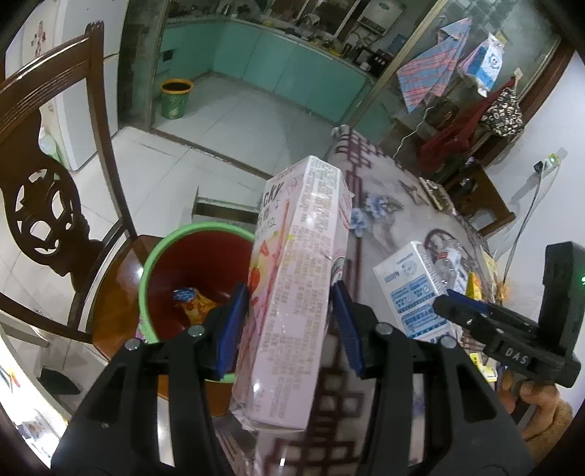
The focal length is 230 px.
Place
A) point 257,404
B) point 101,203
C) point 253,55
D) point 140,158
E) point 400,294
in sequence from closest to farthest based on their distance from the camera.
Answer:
point 257,404, point 400,294, point 101,203, point 140,158, point 253,55

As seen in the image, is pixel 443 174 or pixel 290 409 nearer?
pixel 290 409

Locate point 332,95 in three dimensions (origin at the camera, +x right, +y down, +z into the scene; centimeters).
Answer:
(45.5, -147.0, 213.5)

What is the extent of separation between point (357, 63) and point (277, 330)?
2.793 metres

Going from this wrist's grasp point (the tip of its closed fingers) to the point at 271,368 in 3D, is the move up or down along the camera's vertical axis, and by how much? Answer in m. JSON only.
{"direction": "down", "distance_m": 0.019}

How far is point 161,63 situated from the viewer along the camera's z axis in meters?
1.151

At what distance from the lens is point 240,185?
52.42 inches

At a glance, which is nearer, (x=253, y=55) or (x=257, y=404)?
(x=257, y=404)

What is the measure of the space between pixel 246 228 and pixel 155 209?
1.692 feet

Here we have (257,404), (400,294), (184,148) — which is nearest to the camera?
(257,404)

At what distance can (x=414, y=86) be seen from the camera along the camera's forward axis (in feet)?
2.471

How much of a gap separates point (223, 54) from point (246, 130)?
1.266 m

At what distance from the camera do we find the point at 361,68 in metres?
1.916

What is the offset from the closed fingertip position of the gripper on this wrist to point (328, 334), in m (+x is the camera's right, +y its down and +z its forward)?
(0.048, 0.097, 0.128)

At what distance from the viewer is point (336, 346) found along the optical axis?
253mm

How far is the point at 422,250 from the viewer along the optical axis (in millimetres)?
190

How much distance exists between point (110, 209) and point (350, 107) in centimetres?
238.1

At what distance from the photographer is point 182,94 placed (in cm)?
128.1

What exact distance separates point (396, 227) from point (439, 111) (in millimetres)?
857

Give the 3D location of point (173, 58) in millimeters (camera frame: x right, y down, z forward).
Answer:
(-963, -1401, 1256)

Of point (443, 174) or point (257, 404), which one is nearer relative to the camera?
point (257, 404)

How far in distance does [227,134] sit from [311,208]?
168.4 cm

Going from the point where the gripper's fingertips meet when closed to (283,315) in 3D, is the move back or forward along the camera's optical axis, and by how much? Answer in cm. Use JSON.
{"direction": "back", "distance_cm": 4.8}

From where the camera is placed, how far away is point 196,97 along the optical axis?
1.705 m

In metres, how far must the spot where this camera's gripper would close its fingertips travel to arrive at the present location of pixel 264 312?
0.047

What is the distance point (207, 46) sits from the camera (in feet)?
5.278

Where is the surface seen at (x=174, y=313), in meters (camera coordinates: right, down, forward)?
(-0.250, 0.180, 0.410)
